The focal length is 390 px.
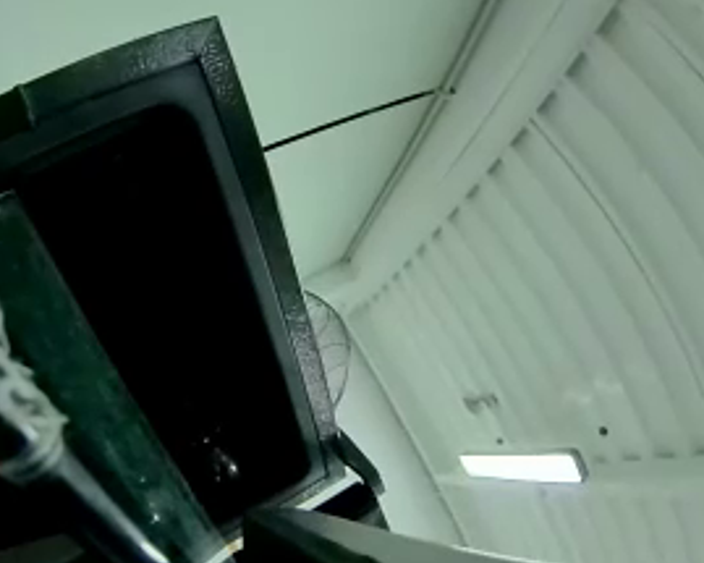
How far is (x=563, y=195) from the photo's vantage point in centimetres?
197.3

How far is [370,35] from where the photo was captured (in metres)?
1.242

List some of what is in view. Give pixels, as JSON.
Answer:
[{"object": "glass shelf", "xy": [35, 378]}]

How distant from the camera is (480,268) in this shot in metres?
2.647

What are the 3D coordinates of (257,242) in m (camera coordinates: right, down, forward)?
(-0.055, -0.024, 0.235)

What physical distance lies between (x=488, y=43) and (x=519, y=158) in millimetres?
662

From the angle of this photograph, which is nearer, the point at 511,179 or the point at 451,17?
the point at 451,17

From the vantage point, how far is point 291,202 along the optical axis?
1.891 meters

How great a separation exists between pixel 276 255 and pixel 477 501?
4.001 metres

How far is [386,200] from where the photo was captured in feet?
8.457

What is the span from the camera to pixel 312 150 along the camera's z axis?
162.1 centimetres

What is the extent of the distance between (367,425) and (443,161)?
2524 millimetres

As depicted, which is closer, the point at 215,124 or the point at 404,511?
the point at 215,124

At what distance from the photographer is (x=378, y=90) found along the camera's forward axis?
1.533 metres

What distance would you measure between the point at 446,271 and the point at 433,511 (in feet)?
7.679

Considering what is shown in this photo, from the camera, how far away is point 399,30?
129.9 centimetres

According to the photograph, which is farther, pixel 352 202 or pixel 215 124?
pixel 352 202

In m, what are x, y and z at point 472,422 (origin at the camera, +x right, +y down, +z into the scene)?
(1.041, 1.137, 3.304)
